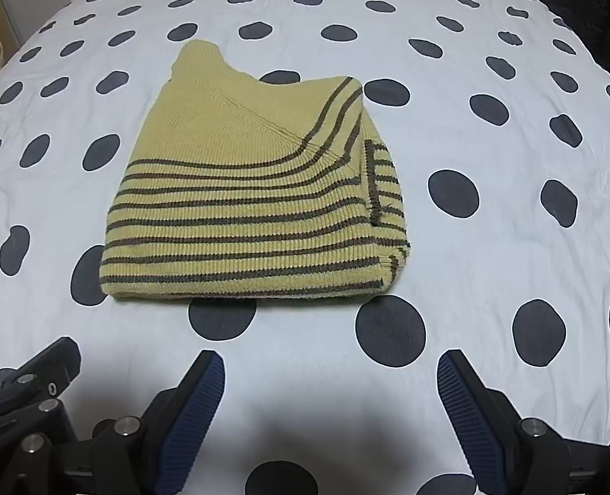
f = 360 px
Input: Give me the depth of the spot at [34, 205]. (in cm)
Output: 34.9 cm
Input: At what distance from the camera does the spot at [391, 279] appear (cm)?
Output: 26.9 cm
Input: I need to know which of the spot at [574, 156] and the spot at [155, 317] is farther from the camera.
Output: the spot at [574, 156]
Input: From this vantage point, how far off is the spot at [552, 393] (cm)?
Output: 24.0 cm
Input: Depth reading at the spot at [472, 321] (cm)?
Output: 27.2 cm
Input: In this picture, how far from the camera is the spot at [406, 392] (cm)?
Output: 25.1 cm
